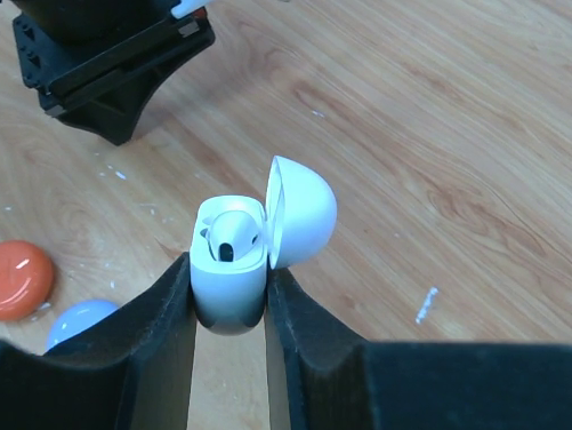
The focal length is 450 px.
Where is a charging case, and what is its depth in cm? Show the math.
Position in the image: (296, 221)
Edge pixels: (195, 302), (310, 171)
Apparent size = √((310 - 195)² + (302 - 171)²) = 174 px
Physical size ≈ 4.6 cm
Depth = focal length × physical size / apparent size = 450 × 4.6 / 174 = 11.9 cm
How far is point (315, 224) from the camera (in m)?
0.112
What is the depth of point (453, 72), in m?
0.354
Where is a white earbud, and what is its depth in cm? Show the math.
Position in the image: (233, 233)
Edge pixels: (208, 243), (257, 227)
Apparent size = √((257 - 208)² + (243 - 227)²) = 52 px
Physical size ≈ 1.4 cm
Depth = focal length × physical size / apparent size = 450 × 1.4 / 52 = 12.1 cm
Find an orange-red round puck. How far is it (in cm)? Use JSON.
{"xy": [9, 279], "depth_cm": 25.9}
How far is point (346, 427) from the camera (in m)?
0.043
